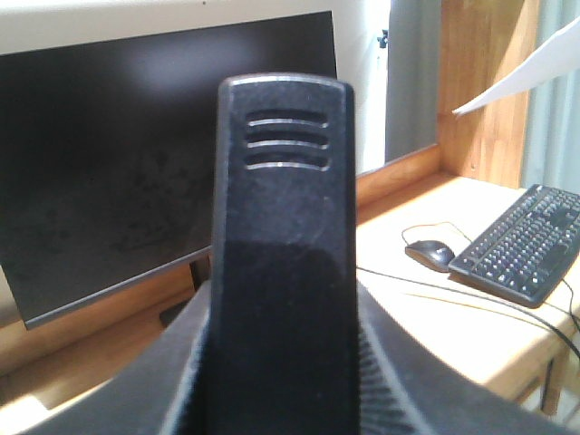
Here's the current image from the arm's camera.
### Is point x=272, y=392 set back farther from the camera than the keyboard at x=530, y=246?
no

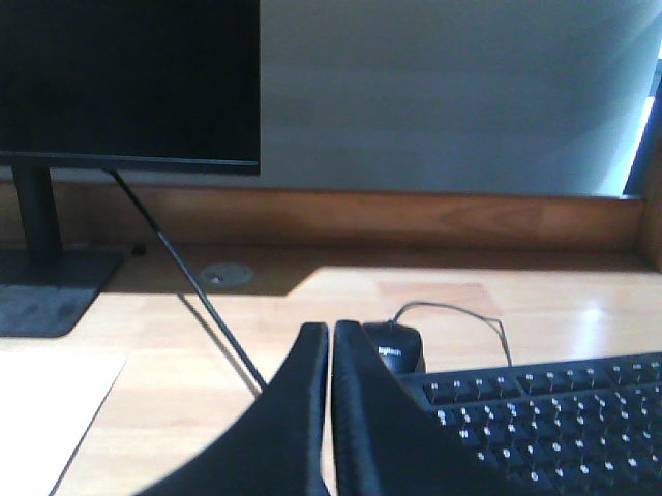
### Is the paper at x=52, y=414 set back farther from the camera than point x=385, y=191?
no

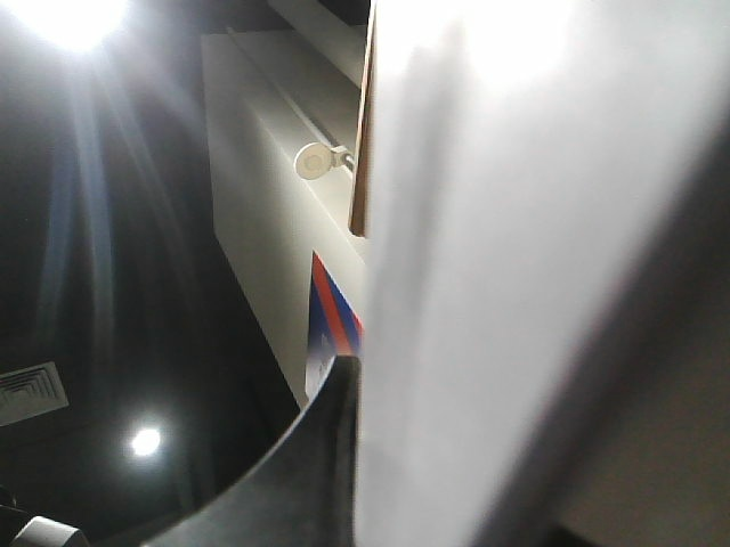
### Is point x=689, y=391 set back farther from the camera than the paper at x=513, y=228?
yes

